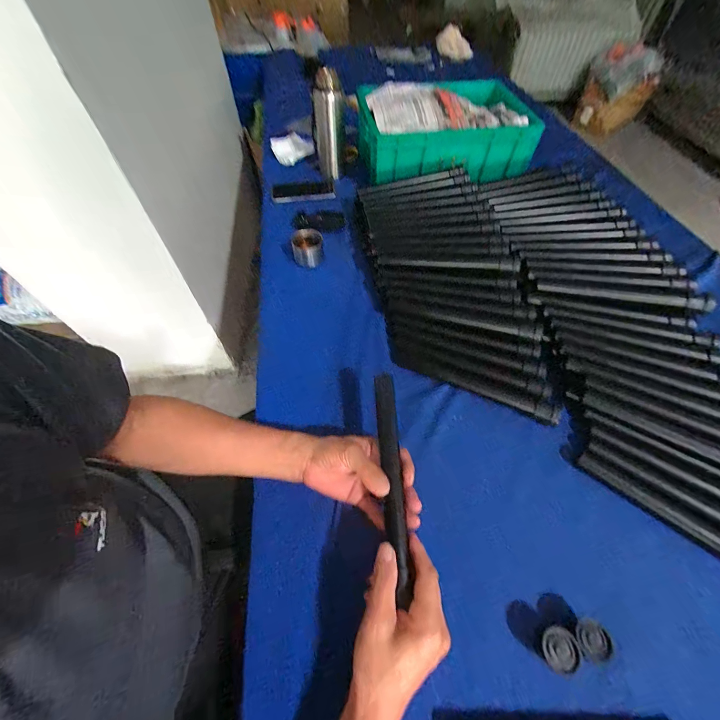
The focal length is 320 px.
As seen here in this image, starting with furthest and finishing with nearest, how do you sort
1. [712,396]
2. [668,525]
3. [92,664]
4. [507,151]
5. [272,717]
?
[507,151]
[712,396]
[668,525]
[272,717]
[92,664]

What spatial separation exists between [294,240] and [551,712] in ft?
2.41

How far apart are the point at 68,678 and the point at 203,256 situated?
111.4 centimetres

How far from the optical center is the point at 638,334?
1.702 ft

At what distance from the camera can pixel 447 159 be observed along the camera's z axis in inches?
30.65

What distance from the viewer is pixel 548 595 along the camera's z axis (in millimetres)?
369

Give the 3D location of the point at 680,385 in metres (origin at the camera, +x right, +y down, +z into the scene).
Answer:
(0.462, 0.037, 0.465)

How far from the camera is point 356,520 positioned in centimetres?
40.4

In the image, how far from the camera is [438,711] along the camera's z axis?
313mm

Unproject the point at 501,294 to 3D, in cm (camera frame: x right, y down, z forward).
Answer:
(24.4, -11.3, 55.6)

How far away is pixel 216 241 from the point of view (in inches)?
42.24

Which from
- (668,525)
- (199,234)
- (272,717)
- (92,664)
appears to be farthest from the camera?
(199,234)

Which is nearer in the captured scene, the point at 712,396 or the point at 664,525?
the point at 664,525

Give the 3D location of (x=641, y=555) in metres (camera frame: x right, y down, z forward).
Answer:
(0.338, 0.235, 0.387)

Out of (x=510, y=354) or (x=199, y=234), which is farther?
(x=199, y=234)

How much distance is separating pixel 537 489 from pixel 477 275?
0.35m

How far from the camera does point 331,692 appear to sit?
0.33 meters

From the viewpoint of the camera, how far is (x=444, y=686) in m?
0.32

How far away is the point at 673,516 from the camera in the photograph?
399 millimetres

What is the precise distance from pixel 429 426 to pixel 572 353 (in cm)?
26.1

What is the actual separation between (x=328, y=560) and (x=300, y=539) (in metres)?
0.04

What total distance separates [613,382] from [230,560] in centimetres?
60.5

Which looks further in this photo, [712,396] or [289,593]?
[712,396]
